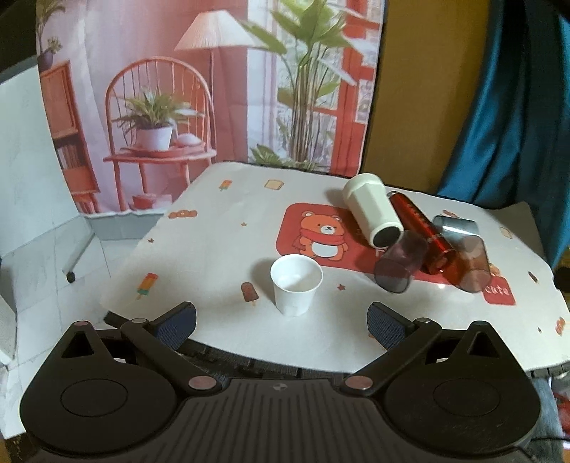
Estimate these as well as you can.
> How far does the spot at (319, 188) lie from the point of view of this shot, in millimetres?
616 millimetres
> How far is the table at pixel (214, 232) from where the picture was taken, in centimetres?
48.2 centimetres
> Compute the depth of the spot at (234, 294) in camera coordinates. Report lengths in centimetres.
37.9 centimetres
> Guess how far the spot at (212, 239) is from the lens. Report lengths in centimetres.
46.5 centimetres
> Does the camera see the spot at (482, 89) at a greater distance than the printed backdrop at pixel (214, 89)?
Nope
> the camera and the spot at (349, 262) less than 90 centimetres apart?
Yep
